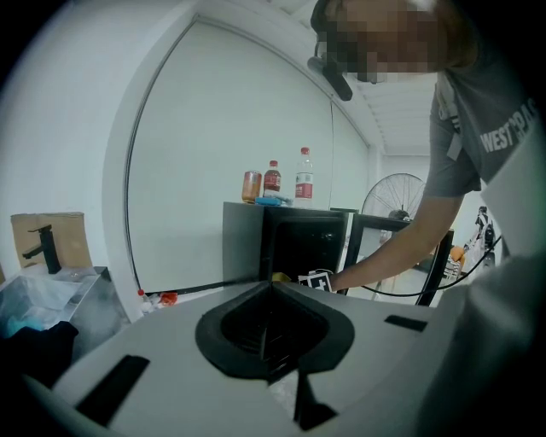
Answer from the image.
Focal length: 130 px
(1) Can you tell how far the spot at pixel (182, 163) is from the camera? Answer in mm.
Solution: Roughly 569 mm from the viewpoint.
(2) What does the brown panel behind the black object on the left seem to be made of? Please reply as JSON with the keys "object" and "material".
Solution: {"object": "brown panel", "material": "cardboard"}
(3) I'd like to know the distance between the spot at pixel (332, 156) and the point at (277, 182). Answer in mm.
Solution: Close to 1336 mm.
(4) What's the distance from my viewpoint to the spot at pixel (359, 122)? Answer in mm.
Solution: That's 1703 mm.
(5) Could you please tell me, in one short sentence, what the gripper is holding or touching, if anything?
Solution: The gripper does not appear to be holding anything.
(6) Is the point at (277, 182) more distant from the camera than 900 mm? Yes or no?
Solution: no
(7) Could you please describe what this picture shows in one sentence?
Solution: A wide-angle view of a white room shows a person in a grey T-shirt reaching toward an open black appliance that has two bottles and a can on top.
